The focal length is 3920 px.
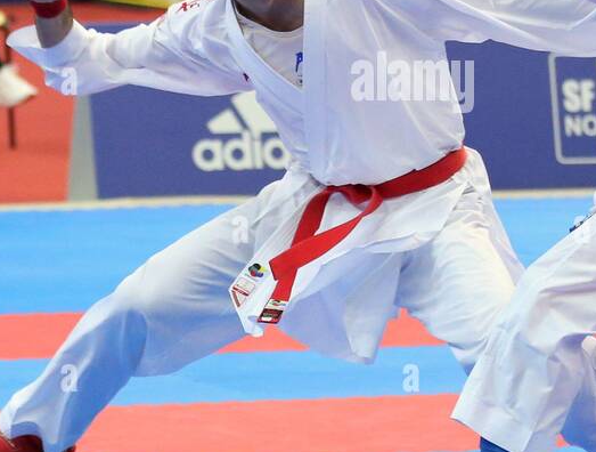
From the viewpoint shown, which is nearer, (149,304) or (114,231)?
(149,304)

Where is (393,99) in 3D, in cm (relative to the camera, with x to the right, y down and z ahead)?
(22, -29, 894)

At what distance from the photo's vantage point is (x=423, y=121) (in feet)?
29.5

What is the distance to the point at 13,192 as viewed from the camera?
57.7 feet

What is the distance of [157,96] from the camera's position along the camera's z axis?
56.6 feet

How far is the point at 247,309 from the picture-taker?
8771 millimetres

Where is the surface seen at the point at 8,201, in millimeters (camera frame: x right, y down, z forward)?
(-1265, -108, 17159)

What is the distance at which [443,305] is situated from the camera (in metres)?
8.74

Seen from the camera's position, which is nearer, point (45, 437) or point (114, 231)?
point (45, 437)

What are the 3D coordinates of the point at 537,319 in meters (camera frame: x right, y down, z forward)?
(0.50, 0.19, 8.19)

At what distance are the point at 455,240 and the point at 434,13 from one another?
1.70 feet

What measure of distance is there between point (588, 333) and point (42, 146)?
1178 cm

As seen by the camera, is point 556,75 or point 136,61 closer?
point 136,61

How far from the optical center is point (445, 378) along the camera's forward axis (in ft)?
38.1

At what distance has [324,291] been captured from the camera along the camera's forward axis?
29.1 ft

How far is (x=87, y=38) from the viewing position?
9343 millimetres

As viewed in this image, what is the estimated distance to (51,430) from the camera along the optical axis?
9228 mm

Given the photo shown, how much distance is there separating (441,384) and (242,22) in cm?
262

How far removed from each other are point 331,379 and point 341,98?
2.80 meters

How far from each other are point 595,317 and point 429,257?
722 mm

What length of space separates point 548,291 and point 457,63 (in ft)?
30.0
